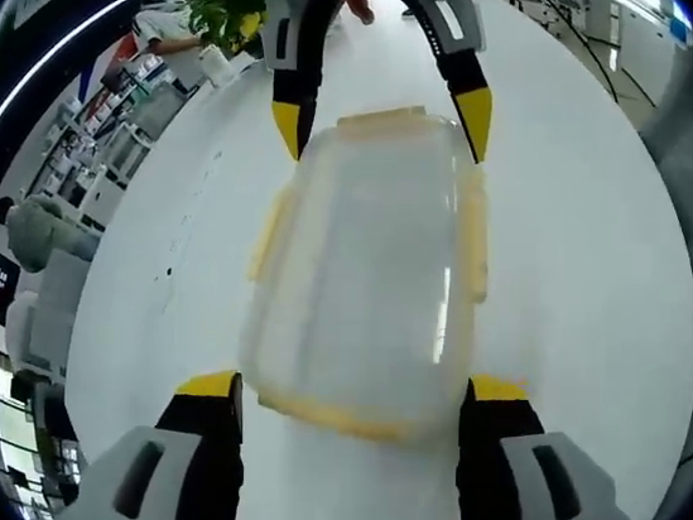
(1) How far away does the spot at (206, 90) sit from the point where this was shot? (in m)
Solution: about 0.757 meters
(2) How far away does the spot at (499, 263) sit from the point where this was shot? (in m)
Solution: about 0.161 meters
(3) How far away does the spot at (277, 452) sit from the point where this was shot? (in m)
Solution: about 0.159 meters
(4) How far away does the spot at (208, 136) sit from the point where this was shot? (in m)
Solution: about 0.457 meters
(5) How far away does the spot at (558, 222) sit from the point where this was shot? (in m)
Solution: about 0.152 meters
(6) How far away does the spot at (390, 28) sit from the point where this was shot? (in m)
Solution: about 0.420 meters
